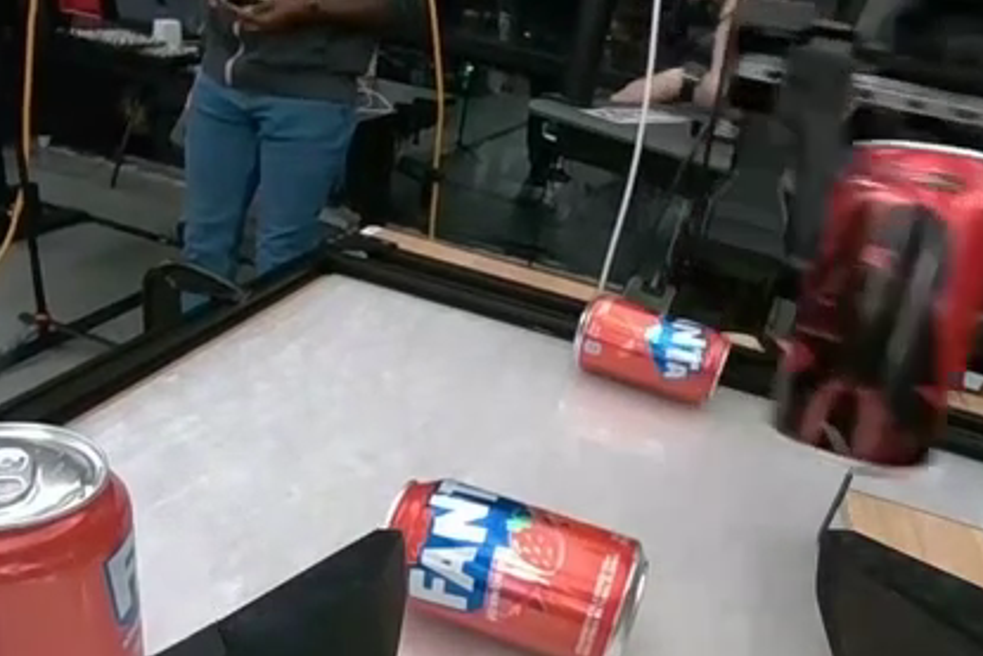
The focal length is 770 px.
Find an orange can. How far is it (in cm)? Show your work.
Pixel: (519, 574)
Edges: (488, 633), (534, 504)
Span in the image = sqrt((534 - 488)^2 + (633 - 504)^2) = 137 px
Actual span: about 6.4 cm
Distance from the camera = focal length * actual span / span in the image = 770 * 6.4 / 137 = 36.0 cm
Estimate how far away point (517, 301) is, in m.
0.746
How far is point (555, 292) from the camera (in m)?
0.779
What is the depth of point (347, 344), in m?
0.617
